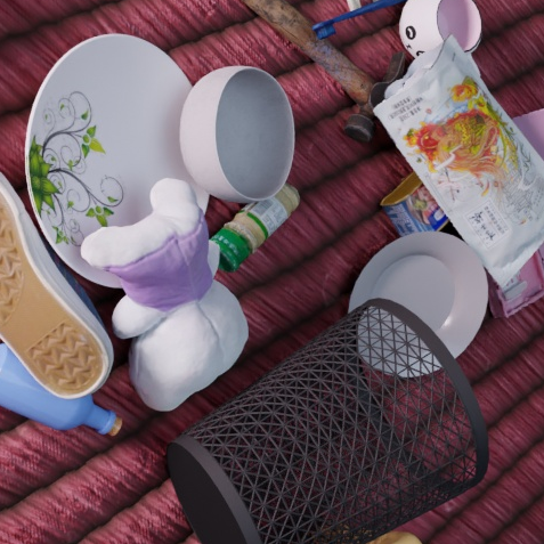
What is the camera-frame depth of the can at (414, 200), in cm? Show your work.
Edge pixels: (403, 179), (440, 230)
Actual size across the view: about 7.3 cm
Size in pixels = sqrt((440 - 403)^2 + (230 - 179)^2) = 63 px
Focal length: about 1050 px
Distance from the camera = focal length * actual size / size in pixels = 1050 * 7.3 / 63 = 121.7 cm
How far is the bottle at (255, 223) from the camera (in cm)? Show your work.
Edge pixels: (218, 268), (298, 191)
Actual size across the view: about 11.2 cm
Size in pixels = sqrt((298 - 218)^2 + (268 - 191)^2) = 111 px
Distance from the camera = focal length * actual size / size in pixels = 1050 * 11.2 / 111 = 105.9 cm
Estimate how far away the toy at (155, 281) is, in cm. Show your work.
Edge pixels: (154, 184), (227, 370)
Actual size across the view: about 18.2 cm
Size in pixels = sqrt((227 - 154)^2 + (370 - 184)^2) = 200 px
Distance from the camera = focal length * actual size / size in pixels = 1050 * 18.2 / 200 = 95.5 cm
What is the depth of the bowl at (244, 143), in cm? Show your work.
Edge pixels: (236, 65), (236, 202)
Actual size across the view: about 13.4 cm
Size in pixels = 202 - 65 = 137 px
Distance from the camera = focal length * actual size / size in pixels = 1050 * 13.4 / 137 = 102.7 cm
